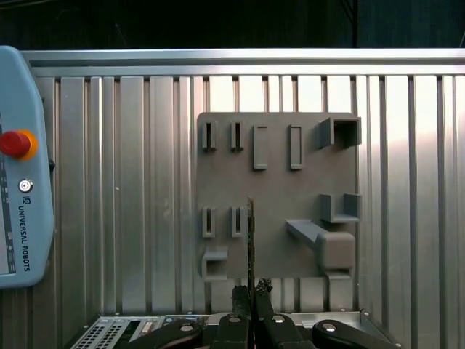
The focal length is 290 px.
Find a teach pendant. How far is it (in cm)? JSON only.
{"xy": [22, 167], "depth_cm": 34.3}
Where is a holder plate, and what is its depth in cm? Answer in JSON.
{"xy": [279, 178], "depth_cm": 37.7}
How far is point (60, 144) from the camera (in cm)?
38.1
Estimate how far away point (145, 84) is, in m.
0.387
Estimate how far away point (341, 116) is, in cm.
34.1
